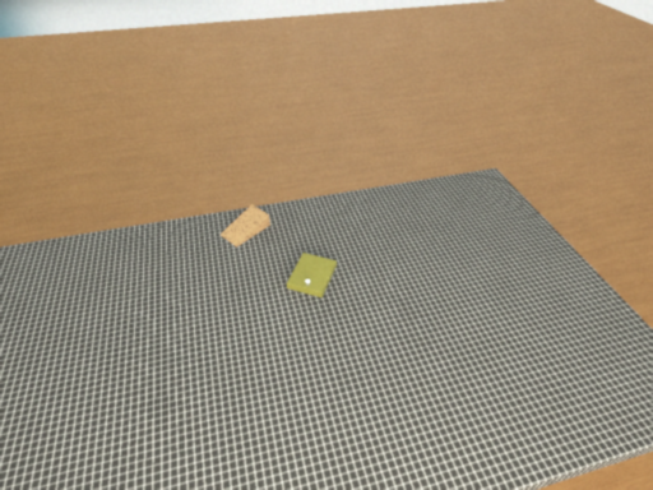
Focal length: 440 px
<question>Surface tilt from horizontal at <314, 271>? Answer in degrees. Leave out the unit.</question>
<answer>0</answer>
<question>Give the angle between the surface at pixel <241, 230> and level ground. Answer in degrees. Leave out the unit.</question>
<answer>16</answer>
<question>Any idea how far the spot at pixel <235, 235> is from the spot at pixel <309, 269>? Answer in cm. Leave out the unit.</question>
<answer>16.2</answer>
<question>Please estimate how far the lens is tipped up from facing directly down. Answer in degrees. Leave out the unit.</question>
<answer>46</answer>
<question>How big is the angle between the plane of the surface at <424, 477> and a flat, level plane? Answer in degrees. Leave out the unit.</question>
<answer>0</answer>
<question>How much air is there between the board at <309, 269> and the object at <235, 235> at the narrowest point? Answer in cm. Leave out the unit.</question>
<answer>10.4</answer>
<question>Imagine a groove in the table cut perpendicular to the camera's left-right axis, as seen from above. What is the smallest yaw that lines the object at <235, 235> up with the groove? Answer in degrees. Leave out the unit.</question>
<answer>42</answer>
